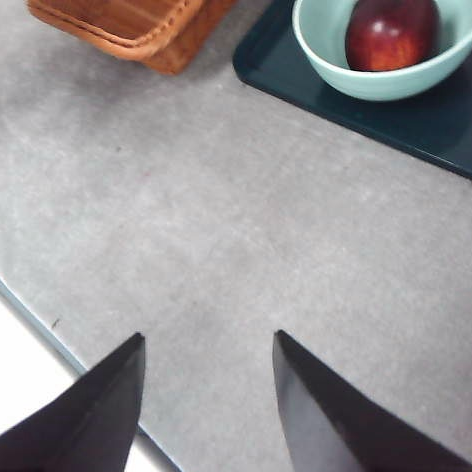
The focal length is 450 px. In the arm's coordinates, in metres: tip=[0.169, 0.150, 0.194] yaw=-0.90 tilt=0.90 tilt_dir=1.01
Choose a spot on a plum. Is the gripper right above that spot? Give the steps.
Plum: at (390, 33)
Spot straight below the gripper: (318, 411)
Gap right in the image ≈ 0.076 m
Gap up in the image ≈ 0.212 m
Image right, in the arm's axes = (cos(yaw), sin(yaw)) = (cos(-0.90), sin(-0.90)) = (0.622, -0.783)
Image up, in the arm's axes = (-sin(yaw), cos(yaw)) = (0.783, 0.622)
Move = gap right · image right + gap up · image up = 0.076 · (0.622, -0.783) + 0.212 · (0.783, 0.622) = (0.213, 0.072) m
Target = tip + move = (0.169, 0.150) + (0.213, 0.072) = (0.382, 0.222) m
Distance to move = √(0.213² + 0.072²) = 0.225 m
Lined up (within 0.02 m)? 0.225 ≥ 0.02, so no
